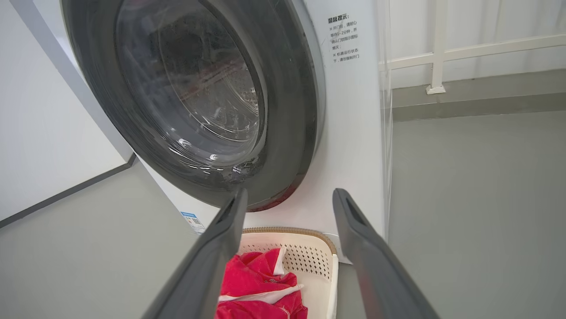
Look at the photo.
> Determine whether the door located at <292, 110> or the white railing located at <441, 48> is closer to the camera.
The door.
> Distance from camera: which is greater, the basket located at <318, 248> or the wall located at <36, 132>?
The wall.
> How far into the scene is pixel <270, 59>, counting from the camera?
255 mm.
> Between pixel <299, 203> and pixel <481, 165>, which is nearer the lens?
Pixel <299, 203>.
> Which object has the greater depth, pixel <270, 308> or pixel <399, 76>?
Pixel <399, 76>.
